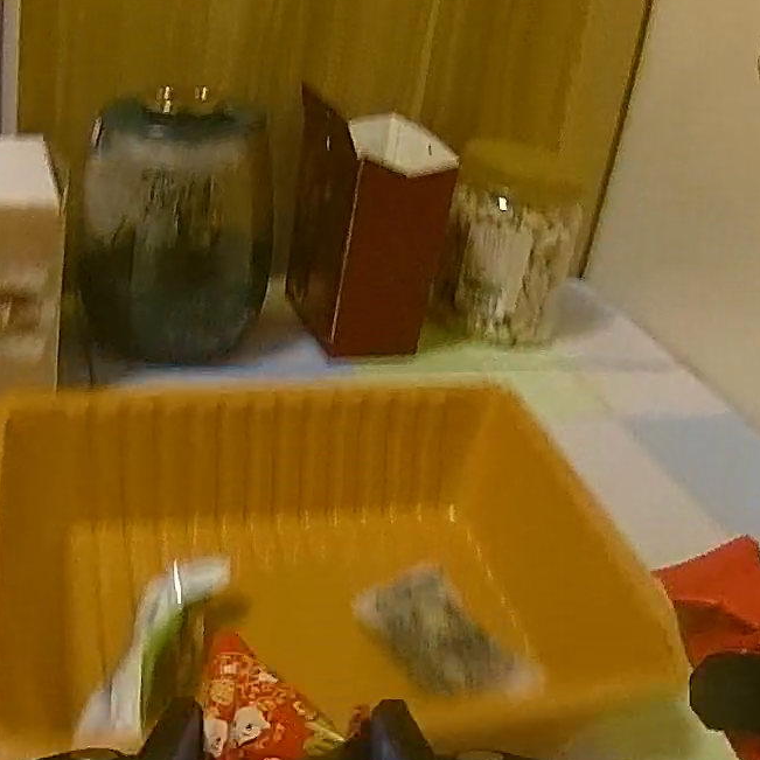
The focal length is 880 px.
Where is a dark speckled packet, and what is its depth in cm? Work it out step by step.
Pixel: (438, 639)
Opposite edges: (409, 678), (471, 615)
Apparent size = sqrt((471 - 409)**2 + (678 - 615)**2) = 88 px
Actual size ~ 3.9 cm
Depth = focal length * actual size / apparent size = 880 * 3.9 / 88 = 39.0 cm
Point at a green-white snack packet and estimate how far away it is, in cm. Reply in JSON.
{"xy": [158, 645], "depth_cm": 33.2}
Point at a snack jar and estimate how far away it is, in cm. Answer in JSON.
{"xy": [514, 248], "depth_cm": 57.9}
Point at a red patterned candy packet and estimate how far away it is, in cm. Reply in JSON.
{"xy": [274, 738], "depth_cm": 14.1}
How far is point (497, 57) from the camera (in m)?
0.604
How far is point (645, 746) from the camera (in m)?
0.351
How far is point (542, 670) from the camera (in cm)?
38.2
